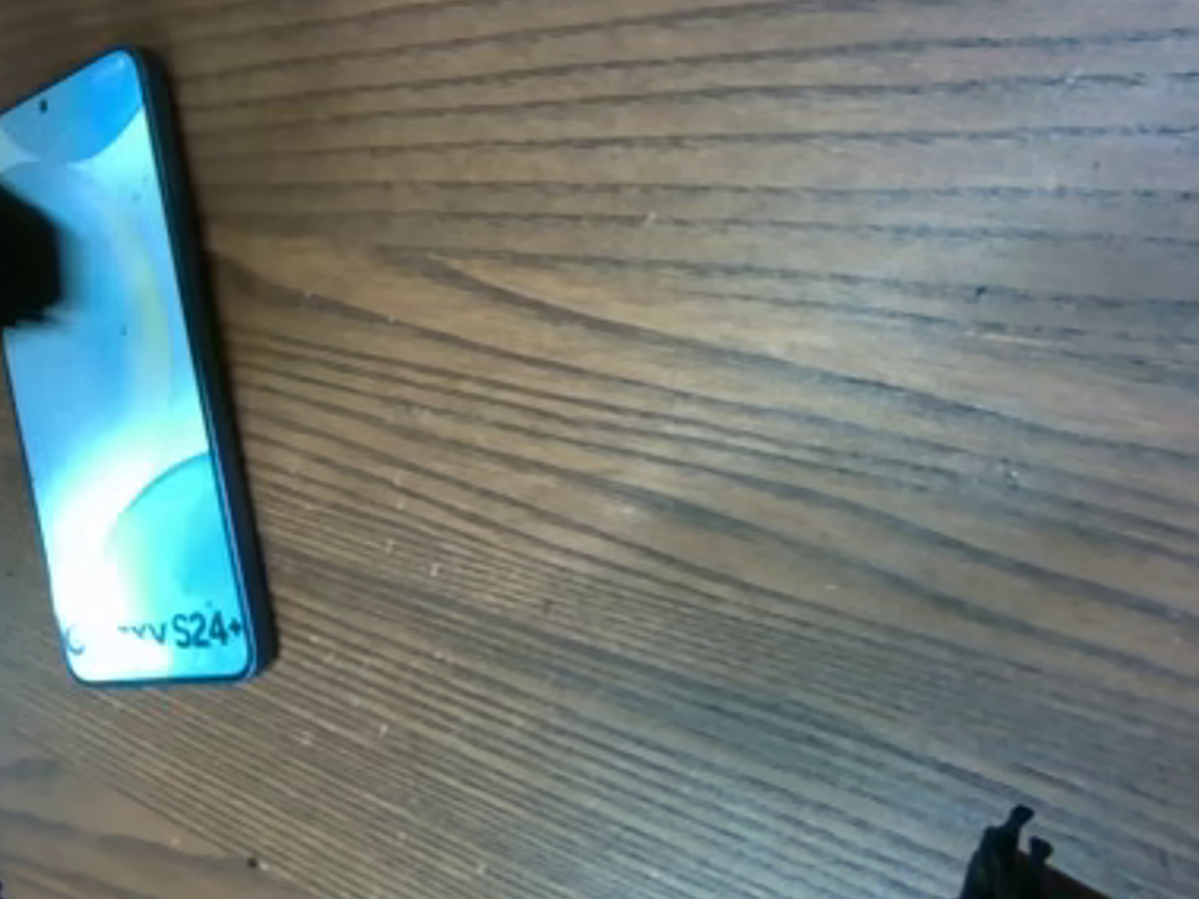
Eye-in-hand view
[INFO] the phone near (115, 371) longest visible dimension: 15.6 centimetres
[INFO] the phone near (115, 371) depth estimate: 26.5 centimetres
